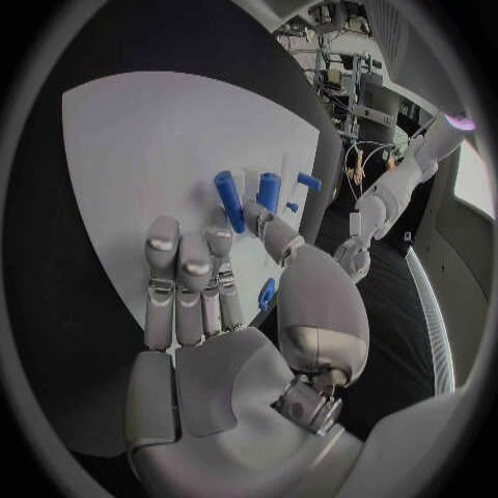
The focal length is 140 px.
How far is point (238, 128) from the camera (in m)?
0.11
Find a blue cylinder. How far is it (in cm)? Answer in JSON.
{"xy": [223, 182], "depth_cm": 9.8}
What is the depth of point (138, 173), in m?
0.07
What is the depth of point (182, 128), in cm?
7.7
